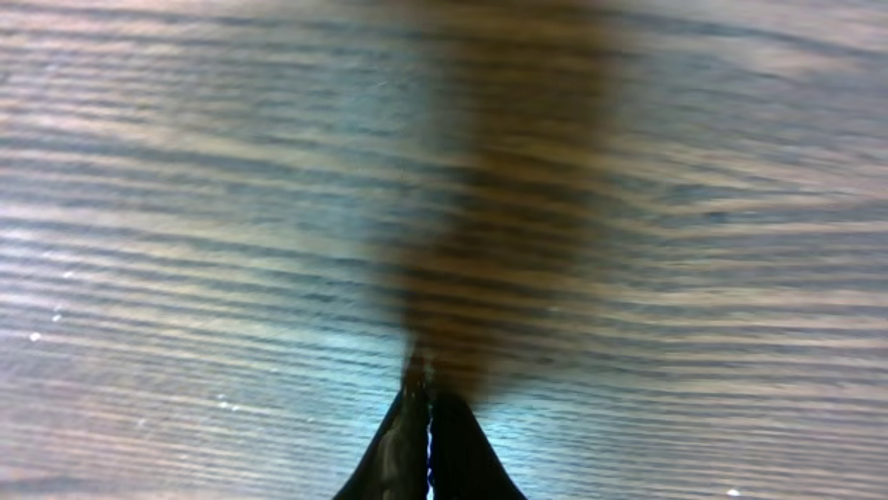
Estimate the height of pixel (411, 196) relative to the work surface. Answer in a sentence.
Its height is 0.000 m.

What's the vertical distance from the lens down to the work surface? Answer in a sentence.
The camera is at 0.074 m.

